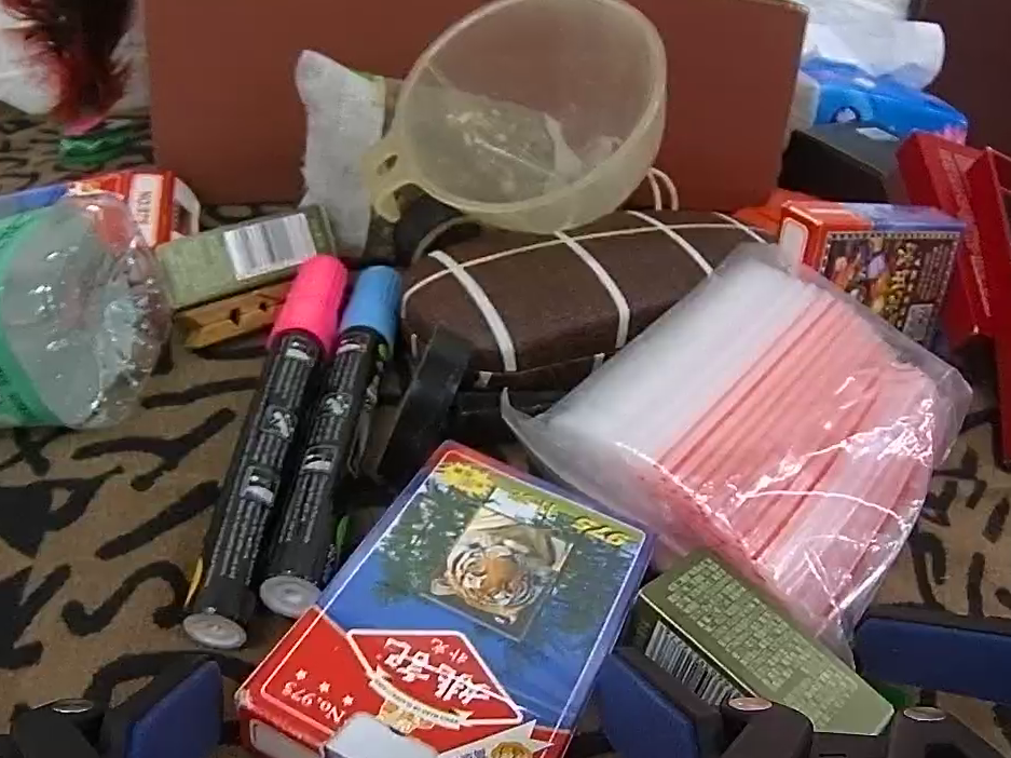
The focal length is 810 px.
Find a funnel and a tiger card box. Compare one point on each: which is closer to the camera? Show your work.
Funnel: at (533, 107), depth: about 26.8 cm
Tiger card box: at (458, 604), depth: about 16.7 cm
Compare the depths: 16.7 < 26.8
Closer to the camera: tiger card box
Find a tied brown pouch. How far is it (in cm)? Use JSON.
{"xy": [555, 290], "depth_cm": 23.1}
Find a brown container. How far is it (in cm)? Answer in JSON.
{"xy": [256, 18], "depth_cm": 26.8}
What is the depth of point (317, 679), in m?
0.151
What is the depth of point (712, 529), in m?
0.175
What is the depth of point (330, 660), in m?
0.155
